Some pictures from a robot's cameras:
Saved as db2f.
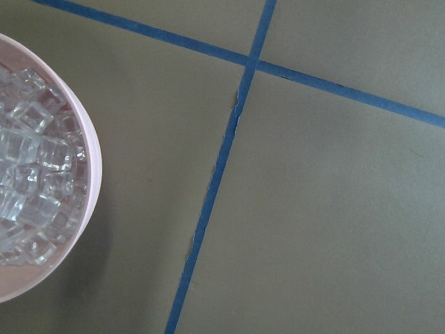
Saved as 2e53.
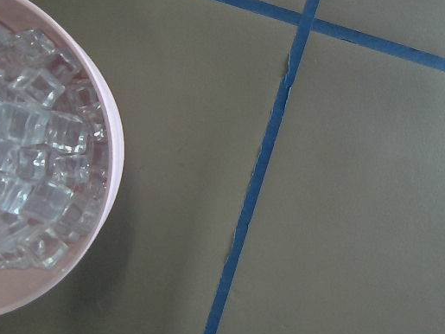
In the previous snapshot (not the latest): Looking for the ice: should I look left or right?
left

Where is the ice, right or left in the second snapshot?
left

